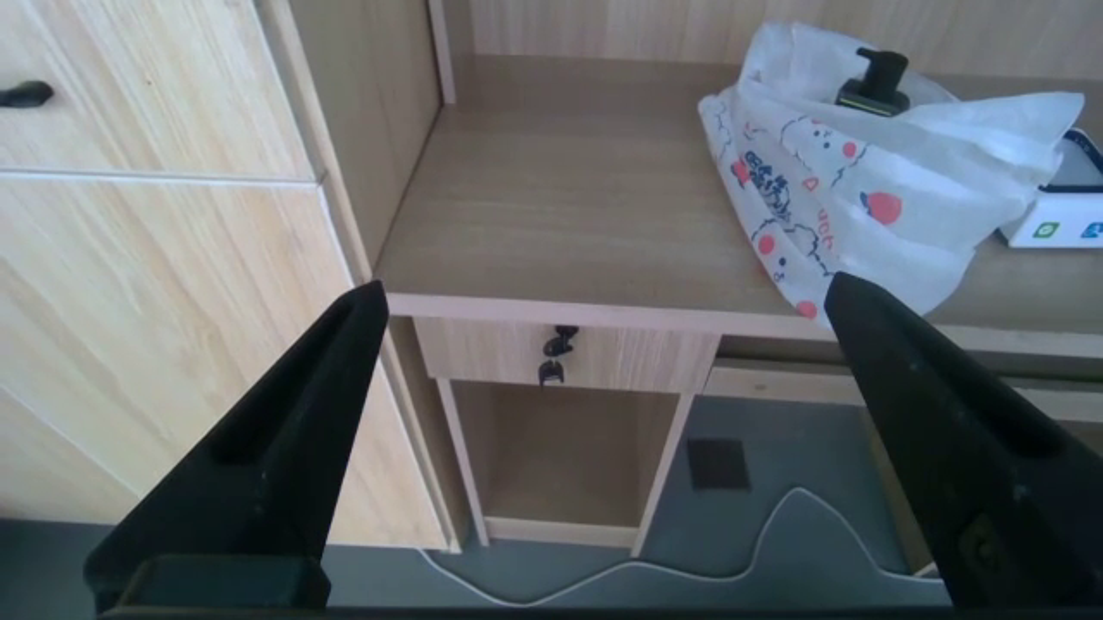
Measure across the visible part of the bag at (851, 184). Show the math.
Real size ≈ 24.1 cm
Edge pixels: (710, 149), (1005, 223)
Size in pixels = √((1005 - 710)² + (223 - 149)²) = 304 px
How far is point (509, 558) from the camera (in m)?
0.993
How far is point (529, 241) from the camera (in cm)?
51.7
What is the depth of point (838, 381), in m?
0.551
